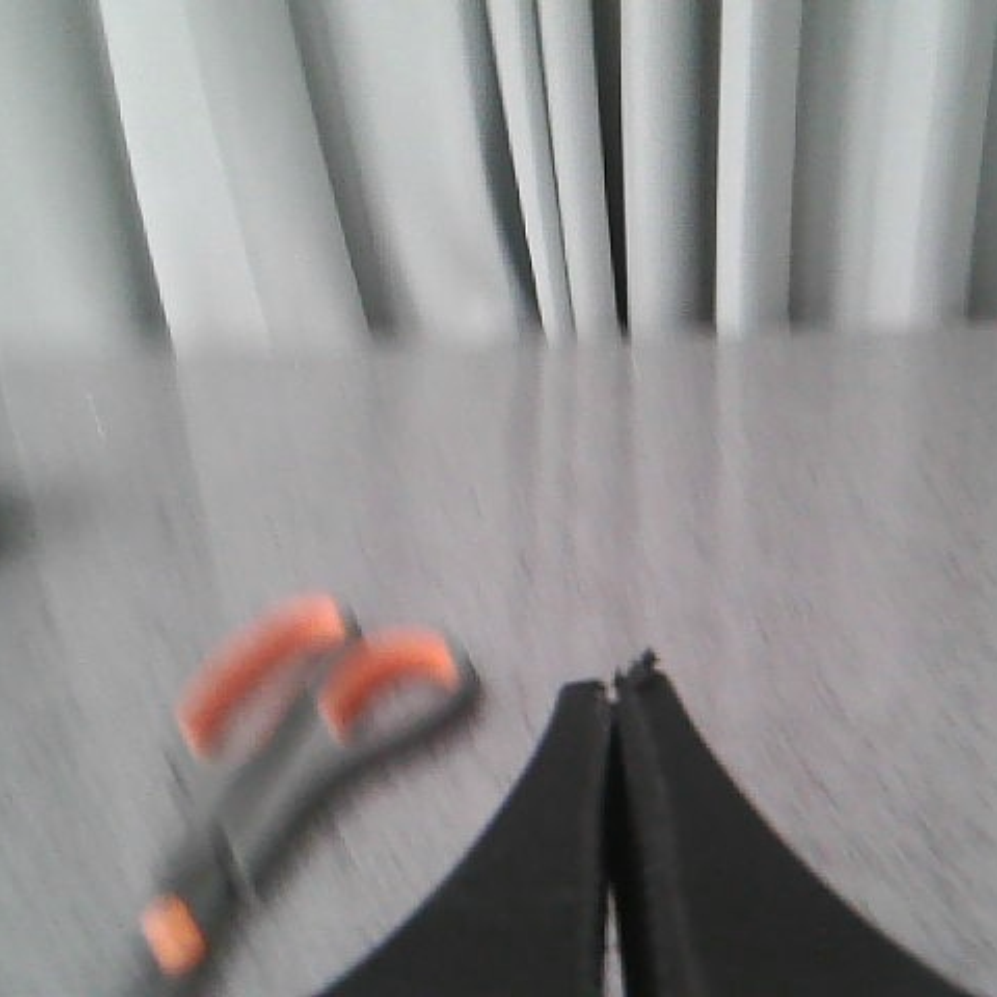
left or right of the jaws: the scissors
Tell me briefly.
left
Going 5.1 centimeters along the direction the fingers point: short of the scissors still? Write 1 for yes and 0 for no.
1
